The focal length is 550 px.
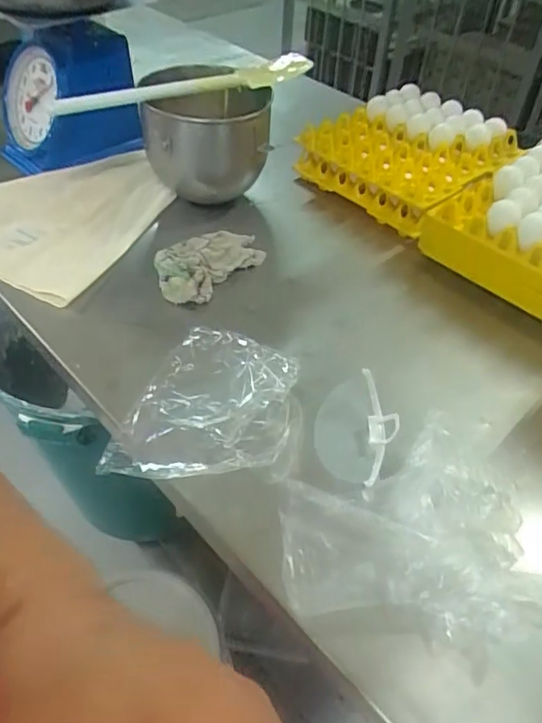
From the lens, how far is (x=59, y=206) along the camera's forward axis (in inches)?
36.66

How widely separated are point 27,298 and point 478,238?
2.097ft

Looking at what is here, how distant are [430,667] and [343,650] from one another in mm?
75

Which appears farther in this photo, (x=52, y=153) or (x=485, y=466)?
(x=52, y=153)

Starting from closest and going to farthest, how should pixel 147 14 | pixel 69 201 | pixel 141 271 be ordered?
1. pixel 141 271
2. pixel 69 201
3. pixel 147 14

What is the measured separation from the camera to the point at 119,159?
3.340 feet

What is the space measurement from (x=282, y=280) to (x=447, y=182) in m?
0.32

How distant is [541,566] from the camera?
0.53 metres

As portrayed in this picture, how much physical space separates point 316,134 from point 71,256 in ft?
1.60

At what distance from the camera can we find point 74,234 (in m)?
0.89

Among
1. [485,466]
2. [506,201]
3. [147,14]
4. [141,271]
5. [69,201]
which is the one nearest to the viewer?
[485,466]

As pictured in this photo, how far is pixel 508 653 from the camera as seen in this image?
47.0cm

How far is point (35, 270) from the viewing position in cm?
82.4

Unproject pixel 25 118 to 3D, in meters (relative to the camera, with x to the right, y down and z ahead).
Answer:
(-0.462, -0.457, 1.036)

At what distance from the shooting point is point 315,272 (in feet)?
2.83

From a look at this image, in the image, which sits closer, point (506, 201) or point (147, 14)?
point (506, 201)

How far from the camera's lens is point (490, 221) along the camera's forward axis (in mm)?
751

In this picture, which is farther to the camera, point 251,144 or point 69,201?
point 69,201

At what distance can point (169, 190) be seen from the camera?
3.073 ft

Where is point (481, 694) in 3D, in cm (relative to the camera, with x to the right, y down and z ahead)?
(17.3, 27.3, 45.2)

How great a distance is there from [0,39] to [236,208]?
2.471 feet

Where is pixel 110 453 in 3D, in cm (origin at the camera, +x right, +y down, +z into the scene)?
(-17.1, 9.8, 58.9)

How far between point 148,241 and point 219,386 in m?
0.35
